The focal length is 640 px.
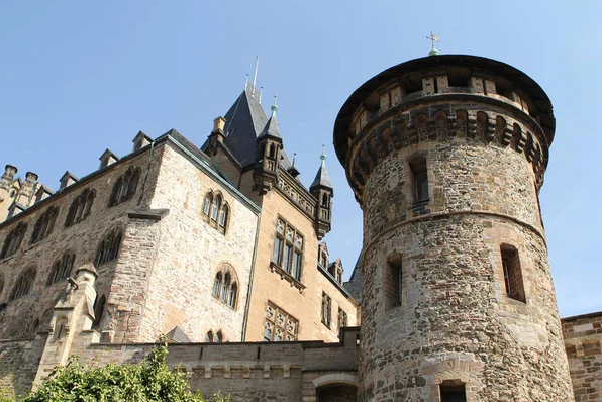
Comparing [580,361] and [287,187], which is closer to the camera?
[580,361]

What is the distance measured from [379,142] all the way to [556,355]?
702 centimetres

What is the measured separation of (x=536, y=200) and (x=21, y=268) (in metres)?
22.8

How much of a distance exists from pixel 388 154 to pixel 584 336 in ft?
22.4

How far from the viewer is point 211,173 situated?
88.3ft

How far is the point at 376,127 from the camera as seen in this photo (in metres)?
17.9

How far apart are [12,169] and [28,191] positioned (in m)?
3.61

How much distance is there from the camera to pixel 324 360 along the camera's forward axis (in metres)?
17.3

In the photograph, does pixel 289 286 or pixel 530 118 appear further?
pixel 289 286

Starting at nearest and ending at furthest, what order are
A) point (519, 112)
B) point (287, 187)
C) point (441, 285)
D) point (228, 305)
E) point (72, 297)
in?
point (441, 285)
point (519, 112)
point (72, 297)
point (228, 305)
point (287, 187)

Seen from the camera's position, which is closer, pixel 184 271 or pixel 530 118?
pixel 530 118

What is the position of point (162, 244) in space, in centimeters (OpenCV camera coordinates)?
(-504, 159, 2334)

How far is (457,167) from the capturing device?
16.1m

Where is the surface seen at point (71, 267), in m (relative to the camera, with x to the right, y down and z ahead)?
(-9.28, 2.67, 25.97)

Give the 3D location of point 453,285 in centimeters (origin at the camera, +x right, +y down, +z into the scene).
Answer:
(336, 186, 1420)

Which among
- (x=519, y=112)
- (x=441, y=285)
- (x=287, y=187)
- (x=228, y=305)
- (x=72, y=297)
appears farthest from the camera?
(x=287, y=187)

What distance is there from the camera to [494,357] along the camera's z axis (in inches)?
520

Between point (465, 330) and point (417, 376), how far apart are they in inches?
54.5

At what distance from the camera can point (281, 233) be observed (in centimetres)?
2999

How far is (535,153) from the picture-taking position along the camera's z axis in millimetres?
17396

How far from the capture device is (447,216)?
1534cm

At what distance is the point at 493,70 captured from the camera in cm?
1785

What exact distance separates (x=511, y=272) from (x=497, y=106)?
4590 millimetres
